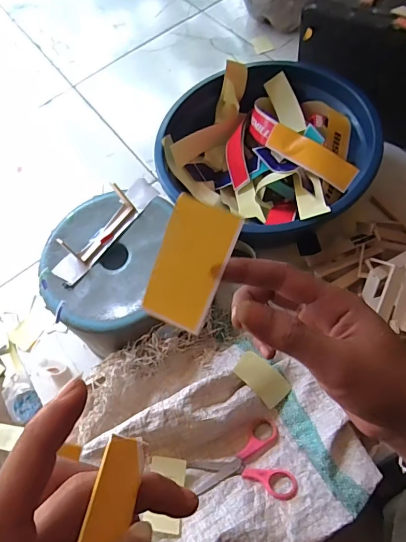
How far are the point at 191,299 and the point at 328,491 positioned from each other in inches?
14.16

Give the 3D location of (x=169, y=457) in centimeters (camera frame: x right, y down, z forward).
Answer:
(-4.2, 22.9, 49.4)

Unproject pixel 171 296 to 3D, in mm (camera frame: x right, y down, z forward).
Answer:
(-21, 16, 261)

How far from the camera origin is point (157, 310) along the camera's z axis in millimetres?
264

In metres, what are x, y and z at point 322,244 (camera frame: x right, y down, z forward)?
(0.206, -0.045, 0.693)

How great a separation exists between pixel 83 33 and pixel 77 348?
85.0 centimetres

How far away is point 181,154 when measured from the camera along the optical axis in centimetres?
70.0

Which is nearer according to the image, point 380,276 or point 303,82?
point 380,276

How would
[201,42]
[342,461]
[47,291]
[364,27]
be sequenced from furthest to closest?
[201,42] > [364,27] > [47,291] > [342,461]

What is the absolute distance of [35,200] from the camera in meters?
0.878

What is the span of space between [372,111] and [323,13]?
0.595ft

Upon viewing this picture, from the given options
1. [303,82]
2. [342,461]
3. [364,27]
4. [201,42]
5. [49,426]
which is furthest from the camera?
[201,42]

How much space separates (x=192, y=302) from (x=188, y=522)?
0.340 metres

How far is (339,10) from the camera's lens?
0.644 metres

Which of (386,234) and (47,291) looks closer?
(47,291)

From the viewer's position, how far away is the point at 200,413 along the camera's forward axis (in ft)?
1.623

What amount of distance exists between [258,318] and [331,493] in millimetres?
356

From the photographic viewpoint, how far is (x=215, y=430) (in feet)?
1.659

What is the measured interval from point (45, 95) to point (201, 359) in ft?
2.599

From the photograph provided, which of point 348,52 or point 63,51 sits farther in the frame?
point 63,51

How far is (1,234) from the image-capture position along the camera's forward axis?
881mm

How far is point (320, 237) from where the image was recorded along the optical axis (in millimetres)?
703

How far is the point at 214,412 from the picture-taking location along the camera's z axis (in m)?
0.506
